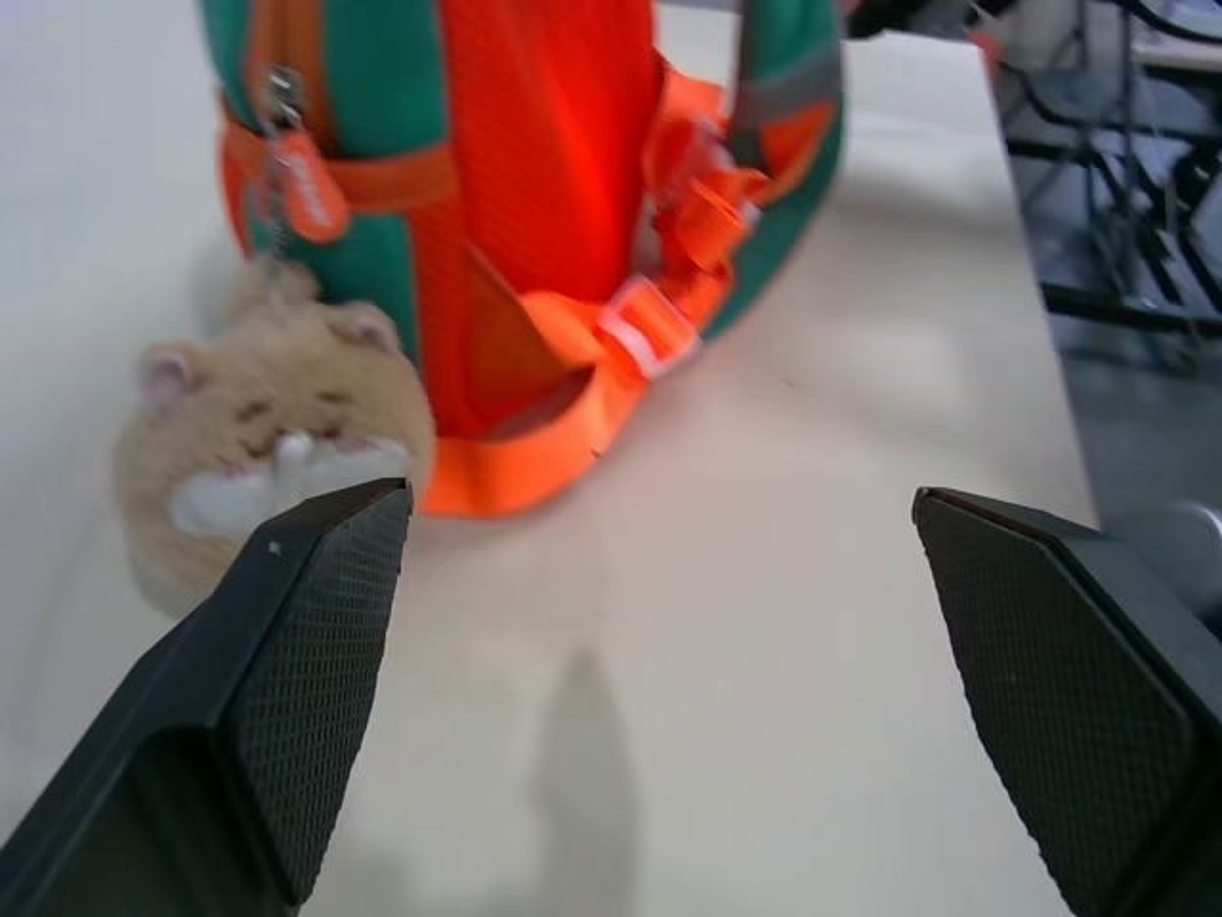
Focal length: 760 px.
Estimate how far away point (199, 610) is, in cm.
6.7
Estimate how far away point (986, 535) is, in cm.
8.7
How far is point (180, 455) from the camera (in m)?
0.16
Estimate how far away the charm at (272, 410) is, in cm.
17.3
